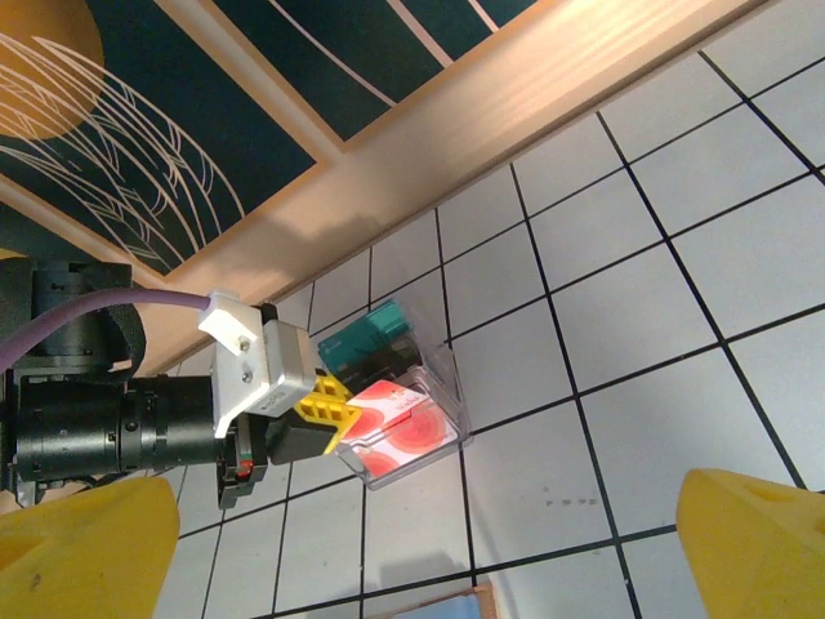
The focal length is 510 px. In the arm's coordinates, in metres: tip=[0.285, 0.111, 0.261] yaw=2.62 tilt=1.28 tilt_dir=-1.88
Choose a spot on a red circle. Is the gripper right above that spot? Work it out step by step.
Red circle: at (417, 415)
Spot straight below the gripper: below the image
Error right in the image ≈ -0.151 m
Error up in the image ≈ 0.176 m
Image right, in the arm's axes = (cos(yaw), sin(yaw)) = (cos(2.62), sin(2.62)) = (-0.867, 0.498)
Image up, in the arm's axes = (-sin(yaw), cos(yaw)) = (-0.498, -0.867)
Move = error right × image right + error up × image up = -0.151 × (-0.867, 0.498) + 0.176 × (-0.498, -0.867) = (0.043, -0.228) m
Target = tip + move = (0.285, 0.111) + (0.043, -0.228) = (0.328, -0.117) m
Distance to move = √(0.043² + (-0.228)²) = 0.232 m
Lined up (within 0.02 m)? 0.232 ≥ 0.02, so no
